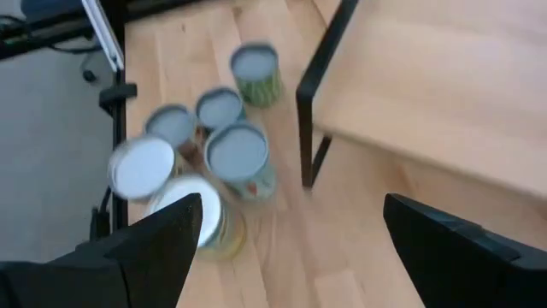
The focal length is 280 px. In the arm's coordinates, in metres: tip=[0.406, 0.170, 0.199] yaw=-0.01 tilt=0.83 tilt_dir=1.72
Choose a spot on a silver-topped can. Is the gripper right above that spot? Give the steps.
Silver-topped can: pixel (255, 59)
Spot straight below the gripper: (313, 259)
Offset right in the image ≈ -0.059 m
Offset up in the image ≈ 0.239 m
Image right, in the arm's axes = (cos(yaw), sin(yaw)) = (cos(-0.01), sin(-0.01)) = (1.000, -0.010)
Image up, in the arm's axes = (-sin(yaw), cos(yaw)) = (0.010, 1.000)
Move = offset right × image right + offset up × image up = -0.059 × (1.000, -0.010) + 0.239 × (0.010, 1.000) = (-0.057, 0.240) m
New position = tip + move = (0.406, 0.170) + (-0.057, 0.240) = (0.349, 0.410) m
Distance to move = √((-0.057)² + 0.240²) = 0.247 m
Lined up (within 0.02 m)? 0.247 ≥ 0.02, so no
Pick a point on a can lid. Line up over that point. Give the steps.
Can lid: pixel (141, 162)
Spot straight below the gripper: (313, 259)
Offset right in the image ≈ -0.158 m
Offset up in the image ≈ 0.079 m
Image right, in the arm's axes = (cos(yaw), sin(yaw)) = (cos(-0.01), sin(-0.01)) = (1.000, -0.010)
Image up, in the arm's axes = (-sin(yaw), cos(yaw)) = (0.010, 1.000)
Move = offset right × image right + offset up × image up = -0.158 × (1.000, -0.010) + 0.079 × (0.010, 1.000) = (-0.157, 0.081) m
New position = tip + move = (0.406, 0.170) + (-0.157, 0.081) = (0.249, 0.251) m
Distance to move = √((-0.157)² + 0.081²) = 0.177 m
Lined up before moving (within 0.02 m)? 0.177 ≥ 0.02, so no
